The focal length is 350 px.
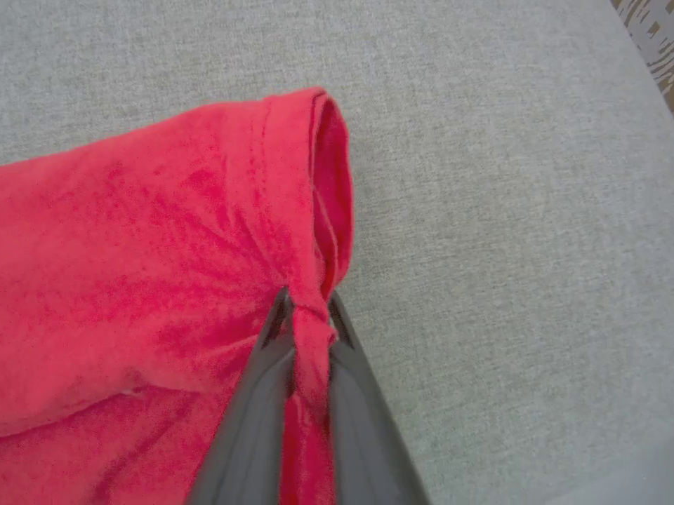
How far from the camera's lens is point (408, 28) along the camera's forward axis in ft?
0.568

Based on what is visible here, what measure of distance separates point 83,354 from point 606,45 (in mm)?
279

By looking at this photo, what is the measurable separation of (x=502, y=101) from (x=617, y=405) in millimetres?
142

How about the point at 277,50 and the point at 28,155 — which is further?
the point at 277,50

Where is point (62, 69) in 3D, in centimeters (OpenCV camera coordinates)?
(-11.2, -7.5, 13.6)

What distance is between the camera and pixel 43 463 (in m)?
0.102

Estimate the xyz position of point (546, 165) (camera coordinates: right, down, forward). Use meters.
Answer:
(0.095, -0.039, 0.167)

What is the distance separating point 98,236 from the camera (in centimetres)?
11.4

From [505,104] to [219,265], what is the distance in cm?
15.0

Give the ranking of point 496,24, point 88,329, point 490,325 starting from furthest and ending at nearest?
point 496,24 → point 490,325 → point 88,329

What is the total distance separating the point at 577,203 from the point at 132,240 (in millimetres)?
187

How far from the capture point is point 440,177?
15.5 cm

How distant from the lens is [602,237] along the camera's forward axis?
0.163 metres

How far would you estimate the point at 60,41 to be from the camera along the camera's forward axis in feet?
0.458

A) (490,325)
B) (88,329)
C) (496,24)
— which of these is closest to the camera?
(88,329)

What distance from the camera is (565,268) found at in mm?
156

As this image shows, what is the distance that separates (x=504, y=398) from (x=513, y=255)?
5.9 cm

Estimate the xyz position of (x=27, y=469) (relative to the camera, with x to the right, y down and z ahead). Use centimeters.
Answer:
(-10.4, 7.3, 10.1)

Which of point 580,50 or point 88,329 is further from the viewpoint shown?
point 580,50

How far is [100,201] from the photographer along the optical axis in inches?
4.49

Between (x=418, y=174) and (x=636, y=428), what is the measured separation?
14.1cm

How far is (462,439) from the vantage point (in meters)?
0.130
